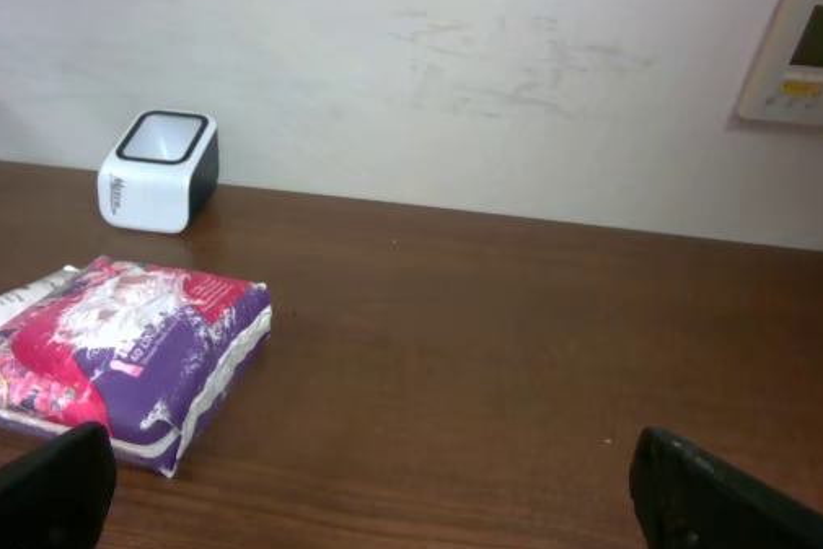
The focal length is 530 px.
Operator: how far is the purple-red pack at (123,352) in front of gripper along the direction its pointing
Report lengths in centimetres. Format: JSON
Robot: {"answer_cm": 16}
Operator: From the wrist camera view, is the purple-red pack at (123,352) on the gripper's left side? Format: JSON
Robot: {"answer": true}
